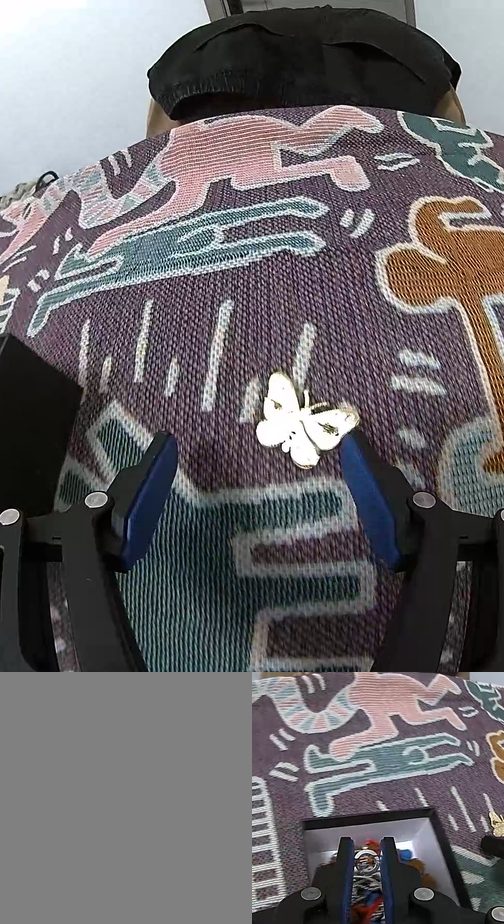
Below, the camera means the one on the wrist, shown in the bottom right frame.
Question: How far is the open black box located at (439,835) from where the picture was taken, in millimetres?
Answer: 189

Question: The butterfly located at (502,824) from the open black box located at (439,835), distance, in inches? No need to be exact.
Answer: 5

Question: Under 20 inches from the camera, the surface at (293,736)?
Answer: Yep.

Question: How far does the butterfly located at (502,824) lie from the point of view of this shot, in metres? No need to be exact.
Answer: 0.28

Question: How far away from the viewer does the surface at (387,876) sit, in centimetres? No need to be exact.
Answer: 10

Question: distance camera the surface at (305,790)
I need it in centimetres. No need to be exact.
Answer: 25

